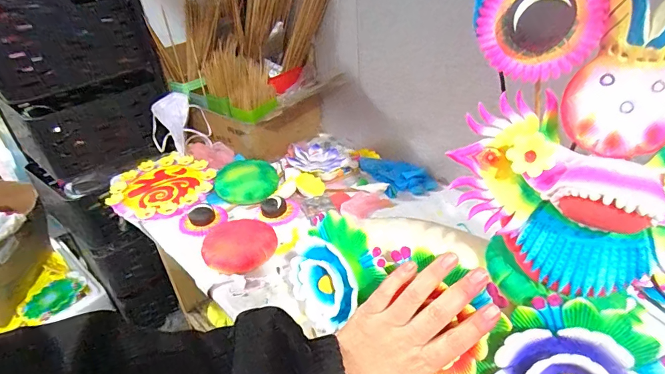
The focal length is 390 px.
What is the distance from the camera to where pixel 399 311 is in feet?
1.053

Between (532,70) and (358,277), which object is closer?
(532,70)

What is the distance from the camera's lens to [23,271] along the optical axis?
40.05 inches

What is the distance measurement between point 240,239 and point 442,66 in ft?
1.398

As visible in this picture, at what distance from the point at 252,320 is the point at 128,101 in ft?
2.144

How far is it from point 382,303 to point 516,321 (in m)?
0.107

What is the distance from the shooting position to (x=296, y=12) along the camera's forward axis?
0.798 metres

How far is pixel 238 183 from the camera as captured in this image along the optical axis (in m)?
0.713

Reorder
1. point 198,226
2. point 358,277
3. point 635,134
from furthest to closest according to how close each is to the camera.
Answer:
point 198,226
point 358,277
point 635,134

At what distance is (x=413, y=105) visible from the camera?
0.731 metres

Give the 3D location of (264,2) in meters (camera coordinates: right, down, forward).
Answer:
(-0.140, -0.377, 0.807)

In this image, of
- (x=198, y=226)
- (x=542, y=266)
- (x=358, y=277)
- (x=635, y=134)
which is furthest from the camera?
(x=198, y=226)

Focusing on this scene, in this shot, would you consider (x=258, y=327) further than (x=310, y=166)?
No

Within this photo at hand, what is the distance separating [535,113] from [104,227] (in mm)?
881

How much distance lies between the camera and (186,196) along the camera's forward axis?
735mm

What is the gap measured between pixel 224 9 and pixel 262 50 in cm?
13.9

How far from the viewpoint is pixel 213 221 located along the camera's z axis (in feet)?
2.217

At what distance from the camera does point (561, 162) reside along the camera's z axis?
0.290 meters

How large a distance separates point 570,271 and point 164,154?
2.640ft

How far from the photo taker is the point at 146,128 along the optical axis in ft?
2.771

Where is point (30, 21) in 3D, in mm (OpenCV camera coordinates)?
(-498, -274, 652)

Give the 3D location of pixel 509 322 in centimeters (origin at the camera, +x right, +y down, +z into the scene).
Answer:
(14.2, 10.9, 31.7)

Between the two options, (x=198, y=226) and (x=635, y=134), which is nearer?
(x=635, y=134)
